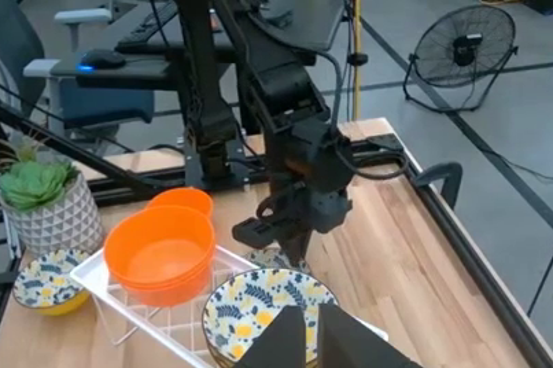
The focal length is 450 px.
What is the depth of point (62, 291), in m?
0.687
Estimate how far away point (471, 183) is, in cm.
224.4
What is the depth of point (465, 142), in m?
2.512
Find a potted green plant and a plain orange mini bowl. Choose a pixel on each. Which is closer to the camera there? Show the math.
Potted green plant: at (45, 197), depth ≈ 67.3 cm
Plain orange mini bowl: at (158, 251), depth ≈ 52.4 cm
Compare the depths: 52.4 < 67.3
Answer: plain orange mini bowl
